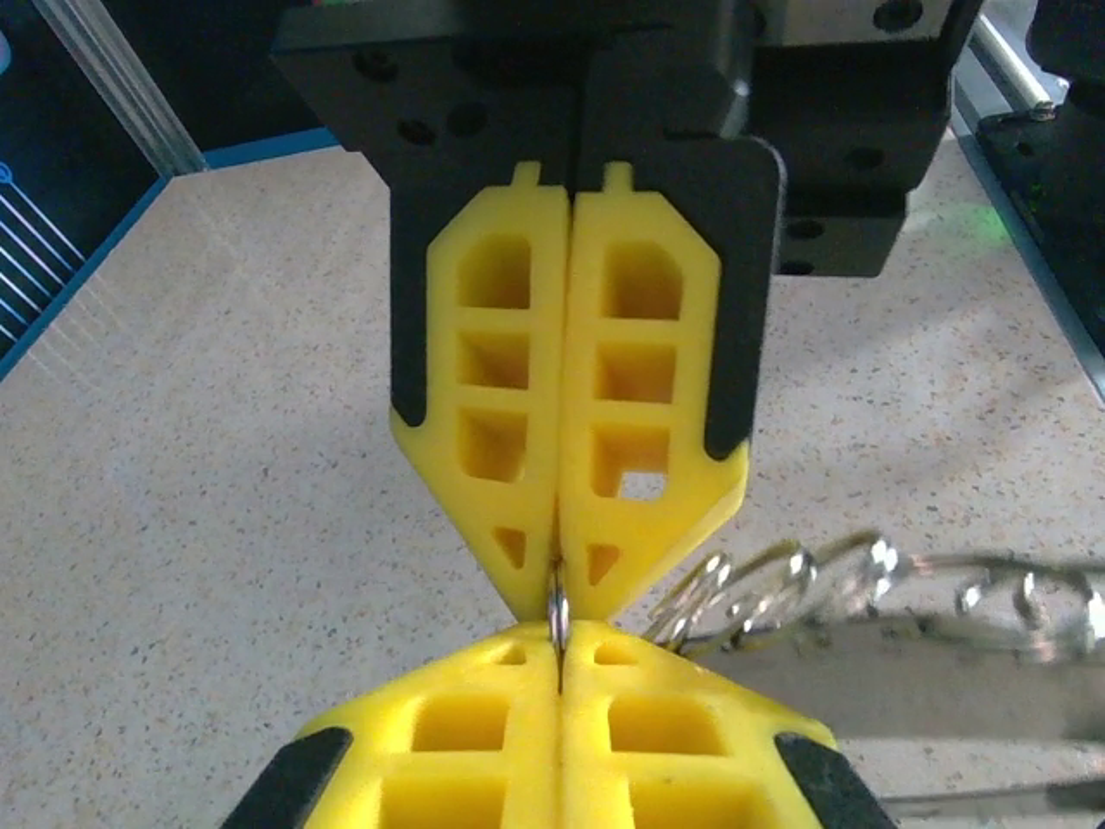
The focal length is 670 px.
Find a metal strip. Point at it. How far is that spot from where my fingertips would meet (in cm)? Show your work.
Where the fingertips would meet: pixel (561, 660), depth ≈ 9.3 cm
Metal strip: pixel (82, 25), depth ≈ 63.1 cm
Ahead = object depth − fingertip depth = 63.1 − 9.3 = 53.8 cm
Right of the fingertips ≈ -44.7 cm
Down from the fingertips ≈ -40.2 cm
Straight-line distance = √(ahead² + right² + down²) = √(53.8² + (-44.7)² + (-40.2)²) = 80.7 cm
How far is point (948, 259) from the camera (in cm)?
36.5
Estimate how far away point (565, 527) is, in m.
0.09
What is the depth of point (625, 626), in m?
0.28
